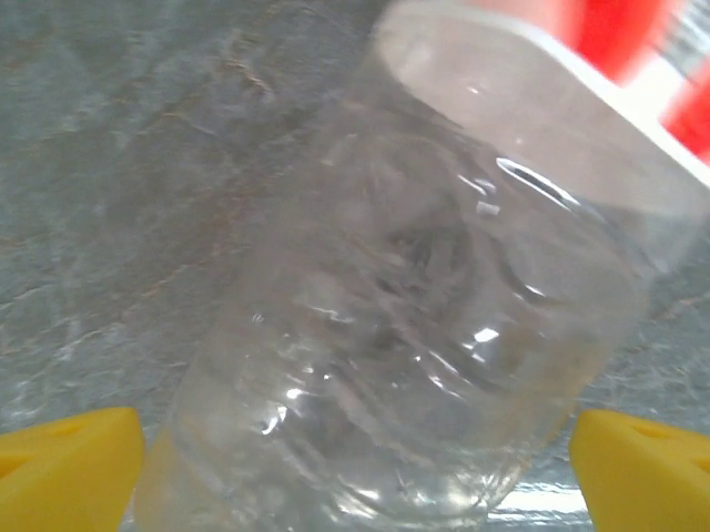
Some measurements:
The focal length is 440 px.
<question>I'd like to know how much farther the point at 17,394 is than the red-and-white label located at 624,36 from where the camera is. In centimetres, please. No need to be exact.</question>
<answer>Just about 4cm.</answer>
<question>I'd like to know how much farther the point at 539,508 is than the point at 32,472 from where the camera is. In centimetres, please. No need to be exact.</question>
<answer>Just about 6cm.</answer>
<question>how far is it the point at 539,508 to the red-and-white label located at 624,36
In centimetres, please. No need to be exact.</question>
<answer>Looks like 13cm.</answer>
